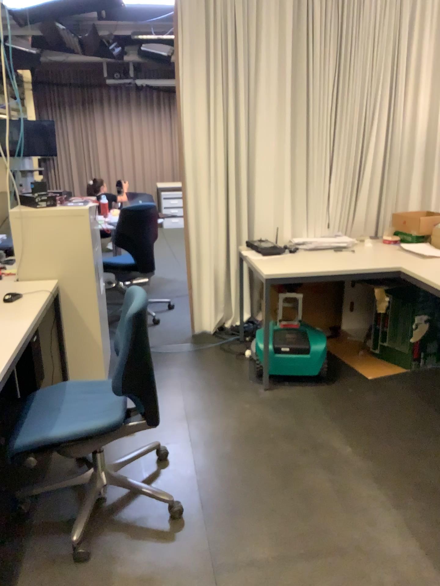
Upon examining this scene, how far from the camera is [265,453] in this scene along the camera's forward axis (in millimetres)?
2381

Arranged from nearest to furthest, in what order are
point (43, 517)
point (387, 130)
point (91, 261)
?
point (43, 517) → point (91, 261) → point (387, 130)

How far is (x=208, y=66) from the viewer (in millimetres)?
3328

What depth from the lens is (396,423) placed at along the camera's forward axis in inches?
102

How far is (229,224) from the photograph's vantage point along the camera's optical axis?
3727 millimetres

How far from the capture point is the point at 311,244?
3318mm

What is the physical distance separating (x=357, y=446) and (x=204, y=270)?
1.79 metres

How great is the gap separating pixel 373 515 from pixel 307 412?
0.80m

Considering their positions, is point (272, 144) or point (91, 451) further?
point (272, 144)

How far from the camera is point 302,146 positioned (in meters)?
3.58

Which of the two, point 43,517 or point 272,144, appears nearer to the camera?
point 43,517

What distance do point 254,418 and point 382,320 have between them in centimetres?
123

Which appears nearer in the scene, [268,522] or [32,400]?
[268,522]

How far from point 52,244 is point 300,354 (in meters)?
1.58

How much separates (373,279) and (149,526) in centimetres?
195

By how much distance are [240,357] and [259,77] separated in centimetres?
195

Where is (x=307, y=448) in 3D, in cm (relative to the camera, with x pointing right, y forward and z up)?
(42, 241, -77)

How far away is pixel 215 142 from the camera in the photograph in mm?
3500

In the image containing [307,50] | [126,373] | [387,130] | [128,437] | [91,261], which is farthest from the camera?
[387,130]

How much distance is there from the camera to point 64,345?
2.88 metres

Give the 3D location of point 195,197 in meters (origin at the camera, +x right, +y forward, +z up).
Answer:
(-0.19, 3.57, 0.69)

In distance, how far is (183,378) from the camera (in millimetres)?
3176

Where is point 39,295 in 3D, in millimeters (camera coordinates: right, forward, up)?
(-903, 2432, -20)
